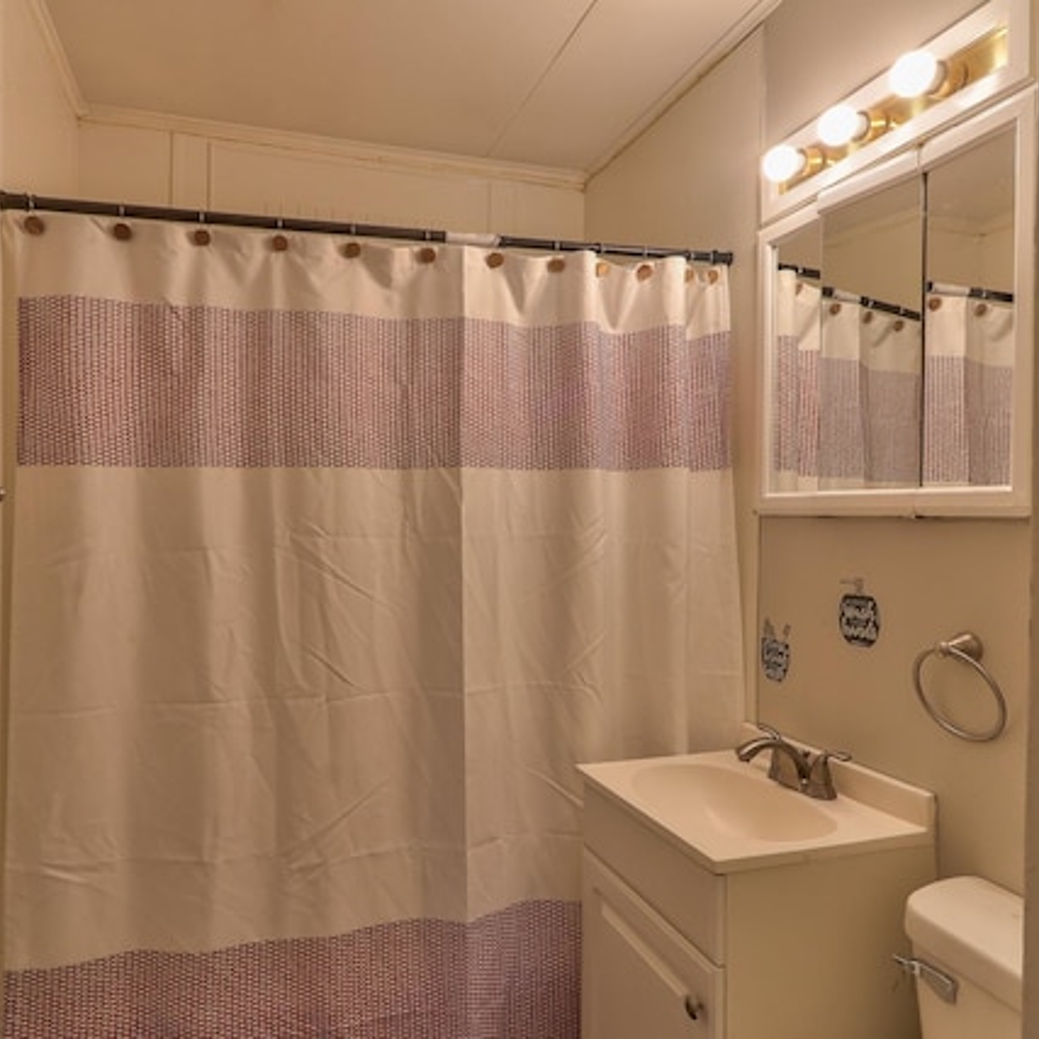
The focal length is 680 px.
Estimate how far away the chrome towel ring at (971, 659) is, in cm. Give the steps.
Endpoints: (938, 641), (983, 744)
True size ≈ 19.2 cm
Size in the image = √((983 − 938)² + (744 − 641)²) = 112 px
Distance from the camera = focal length × true size ÷ size in the image = 680 × 19.2 ÷ 112 = 116.6 cm
